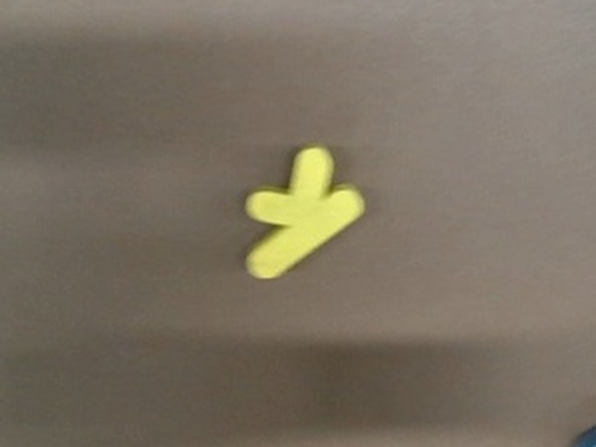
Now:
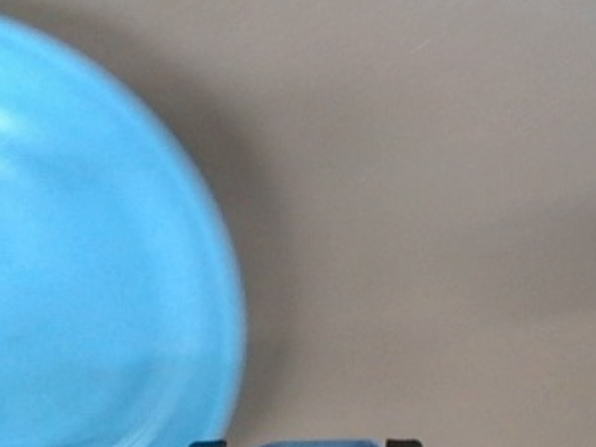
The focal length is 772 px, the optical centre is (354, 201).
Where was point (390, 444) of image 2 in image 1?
on the gripper
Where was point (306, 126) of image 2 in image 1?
out of view
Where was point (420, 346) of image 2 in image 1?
out of view
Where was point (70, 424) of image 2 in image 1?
out of view
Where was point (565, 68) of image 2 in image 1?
out of view
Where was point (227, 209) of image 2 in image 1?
out of view
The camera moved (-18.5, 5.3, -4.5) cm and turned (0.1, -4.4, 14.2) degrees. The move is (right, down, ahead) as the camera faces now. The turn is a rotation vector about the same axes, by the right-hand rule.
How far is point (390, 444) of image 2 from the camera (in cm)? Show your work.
Same point in image 1: it moves with the camera, so can't triangulate
Depth by eye ≈ 15.2 cm
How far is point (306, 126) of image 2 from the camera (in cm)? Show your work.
Same point in image 1: out of view, so can't triangulate
Depth by eye ≈ 25.3 cm
